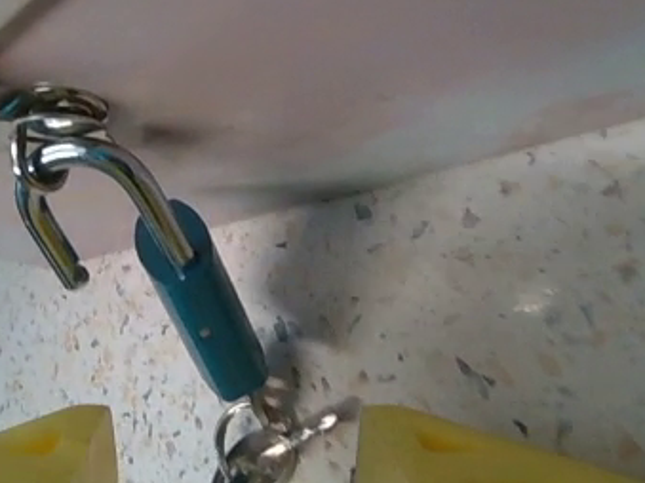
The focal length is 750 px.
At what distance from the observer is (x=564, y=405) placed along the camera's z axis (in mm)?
99

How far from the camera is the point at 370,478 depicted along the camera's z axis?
3.62 inches

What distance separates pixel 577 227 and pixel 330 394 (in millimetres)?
48

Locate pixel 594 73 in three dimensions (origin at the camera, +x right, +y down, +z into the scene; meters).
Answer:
(0.031, -0.019, 0.088)

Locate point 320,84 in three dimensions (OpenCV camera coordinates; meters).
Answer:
(0.000, -0.019, 0.090)

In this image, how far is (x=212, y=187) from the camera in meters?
0.13

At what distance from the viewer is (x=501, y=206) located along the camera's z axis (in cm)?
11.1

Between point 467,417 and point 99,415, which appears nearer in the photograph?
point 99,415

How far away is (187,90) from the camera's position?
9.1 cm

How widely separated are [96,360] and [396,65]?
12.5cm

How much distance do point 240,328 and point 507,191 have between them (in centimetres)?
4.4

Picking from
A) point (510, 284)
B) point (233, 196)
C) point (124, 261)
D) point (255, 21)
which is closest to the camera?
point (255, 21)

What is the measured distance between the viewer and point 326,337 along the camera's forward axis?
129mm

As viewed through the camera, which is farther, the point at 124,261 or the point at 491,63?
the point at 124,261

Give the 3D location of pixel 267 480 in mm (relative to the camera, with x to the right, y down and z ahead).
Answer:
(-9, 39, 125)

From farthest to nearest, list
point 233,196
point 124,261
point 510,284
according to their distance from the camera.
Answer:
point 124,261 → point 233,196 → point 510,284

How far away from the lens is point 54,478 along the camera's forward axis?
72 mm

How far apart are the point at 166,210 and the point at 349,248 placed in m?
0.04

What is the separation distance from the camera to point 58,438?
0.265 feet

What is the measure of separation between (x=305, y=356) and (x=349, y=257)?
19 mm

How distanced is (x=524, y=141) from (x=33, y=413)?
0.499 feet

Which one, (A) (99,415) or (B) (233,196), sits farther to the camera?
(B) (233,196)

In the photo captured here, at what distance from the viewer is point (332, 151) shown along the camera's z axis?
112 mm
